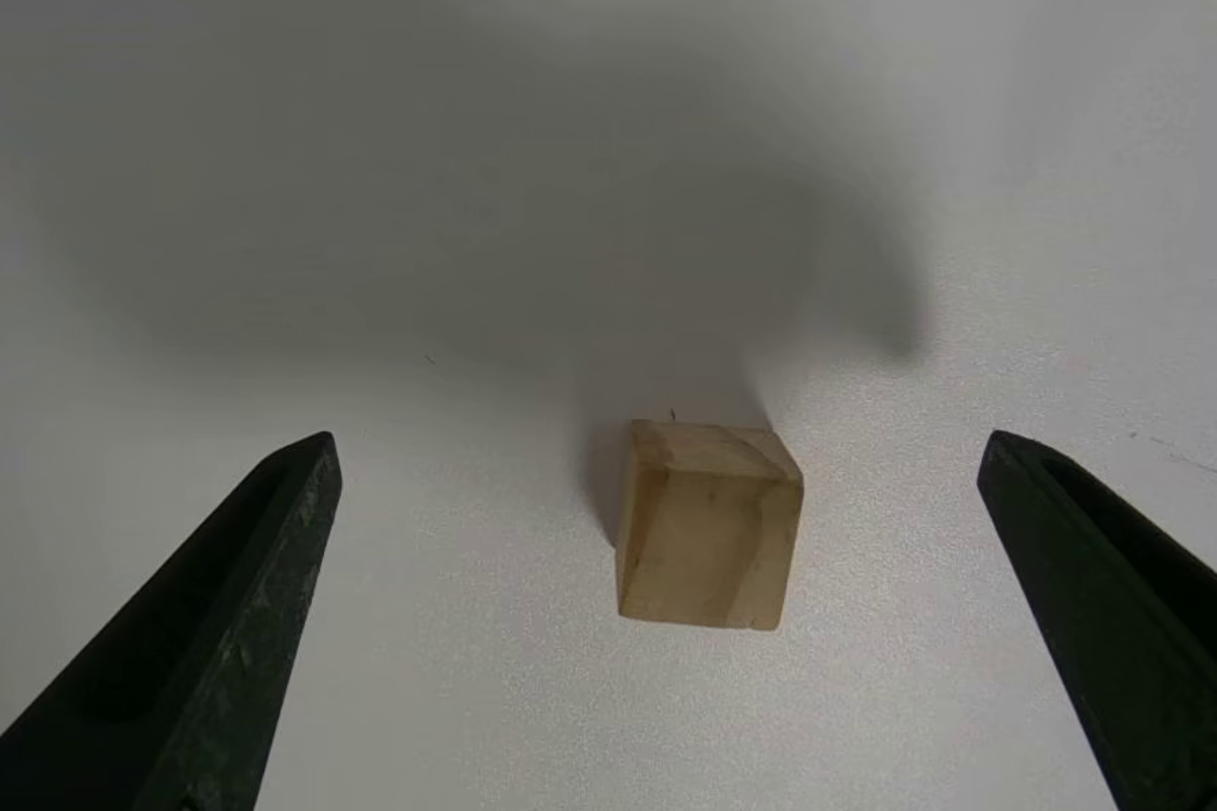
Is the wooden cube at <709, 524> more than 1 cm wide, edge to edge? yes
